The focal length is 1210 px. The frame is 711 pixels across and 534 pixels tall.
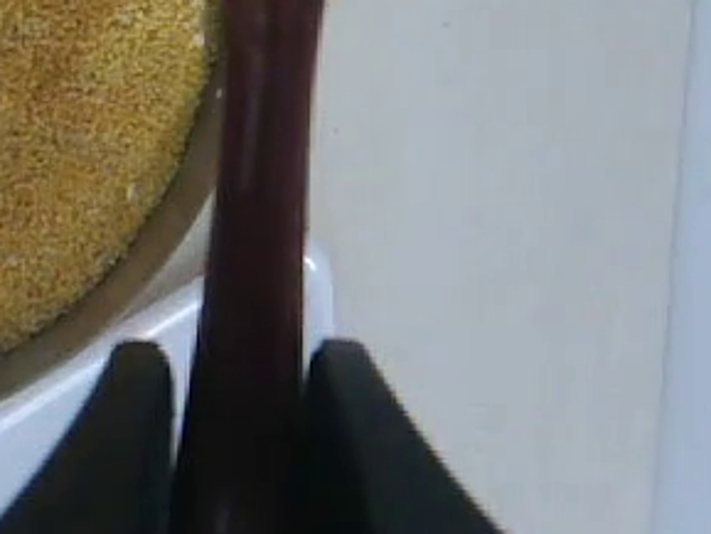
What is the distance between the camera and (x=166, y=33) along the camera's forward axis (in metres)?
0.26

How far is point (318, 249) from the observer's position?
17.22 inches

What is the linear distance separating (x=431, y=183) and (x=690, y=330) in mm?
278

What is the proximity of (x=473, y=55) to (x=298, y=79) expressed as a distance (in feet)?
1.22

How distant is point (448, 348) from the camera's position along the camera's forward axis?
21.42 inches

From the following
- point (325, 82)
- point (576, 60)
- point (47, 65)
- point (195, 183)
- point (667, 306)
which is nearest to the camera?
point (47, 65)

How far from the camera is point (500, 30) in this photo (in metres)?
0.47

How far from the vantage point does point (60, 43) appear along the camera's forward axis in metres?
0.25

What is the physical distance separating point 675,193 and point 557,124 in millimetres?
145

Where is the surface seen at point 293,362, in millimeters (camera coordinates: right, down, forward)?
(-5, 8, 106)

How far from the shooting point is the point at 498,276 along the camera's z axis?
21.71 inches

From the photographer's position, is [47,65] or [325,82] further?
[325,82]

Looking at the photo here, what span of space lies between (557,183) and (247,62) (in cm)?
46.6

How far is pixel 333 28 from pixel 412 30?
0.140 feet

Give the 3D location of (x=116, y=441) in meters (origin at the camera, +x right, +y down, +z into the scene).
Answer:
(-0.019, 0.013, 0.095)

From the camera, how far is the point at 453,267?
519 millimetres

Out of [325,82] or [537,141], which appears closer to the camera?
[325,82]

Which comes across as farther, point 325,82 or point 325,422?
point 325,82

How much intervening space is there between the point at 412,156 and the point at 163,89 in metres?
0.21

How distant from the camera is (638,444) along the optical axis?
29.85 inches

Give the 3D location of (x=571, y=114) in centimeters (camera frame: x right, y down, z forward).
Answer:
(9.5, -6.7, 54.0)

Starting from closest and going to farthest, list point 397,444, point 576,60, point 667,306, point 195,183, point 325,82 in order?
point 397,444
point 195,183
point 325,82
point 576,60
point 667,306

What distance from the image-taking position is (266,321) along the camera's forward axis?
0.340 feet
